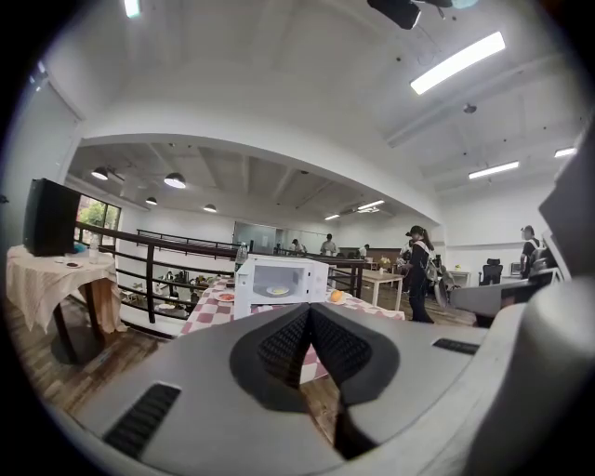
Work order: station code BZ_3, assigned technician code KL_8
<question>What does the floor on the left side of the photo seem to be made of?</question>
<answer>wood planks</answer>
<question>I'd like to know which is nearer the camera: the plate at (277, 291) or the surface at (184, 152).</question>
<answer>the plate at (277, 291)</answer>
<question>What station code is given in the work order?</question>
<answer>BZ_3</answer>
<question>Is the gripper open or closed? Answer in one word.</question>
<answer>closed</answer>
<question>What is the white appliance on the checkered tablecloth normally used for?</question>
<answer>heating food</answer>
